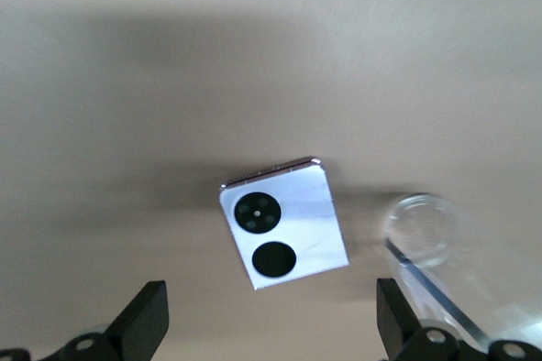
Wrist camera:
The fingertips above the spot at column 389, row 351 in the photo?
Yes.
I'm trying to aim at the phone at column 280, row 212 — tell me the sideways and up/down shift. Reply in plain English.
0.1 cm to the right and 1.1 cm up in the tool frame.
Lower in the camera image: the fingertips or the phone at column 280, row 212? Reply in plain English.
The fingertips are lower in the camera image.
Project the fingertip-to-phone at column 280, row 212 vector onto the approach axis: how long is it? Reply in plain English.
The phone at column 280, row 212: 8.7 cm.
